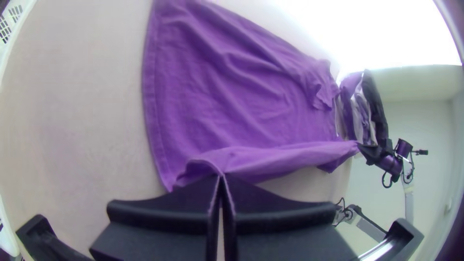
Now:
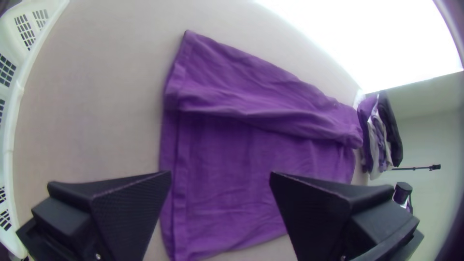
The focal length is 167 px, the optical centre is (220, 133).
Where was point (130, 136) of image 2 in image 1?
[94, 116]
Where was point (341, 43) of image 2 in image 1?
[325, 19]
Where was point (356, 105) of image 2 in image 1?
[339, 81]
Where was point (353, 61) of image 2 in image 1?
[337, 39]
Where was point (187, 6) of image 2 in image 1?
out of view
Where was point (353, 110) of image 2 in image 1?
[335, 86]
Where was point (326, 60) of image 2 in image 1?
[308, 35]
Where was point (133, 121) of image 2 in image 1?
[97, 101]
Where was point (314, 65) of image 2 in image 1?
[293, 38]
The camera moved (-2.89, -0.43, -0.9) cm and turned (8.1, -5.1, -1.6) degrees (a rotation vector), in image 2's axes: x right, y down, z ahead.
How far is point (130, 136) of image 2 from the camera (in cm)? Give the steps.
Match in image 1: (94, 116)
Lens distortion: too large to triangulate
Estimated depth ≈ 19.4 cm
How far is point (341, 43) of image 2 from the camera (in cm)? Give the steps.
Match in image 1: (325, 19)
Lens distortion: too large to triangulate
Estimated depth ≈ 51.0 cm
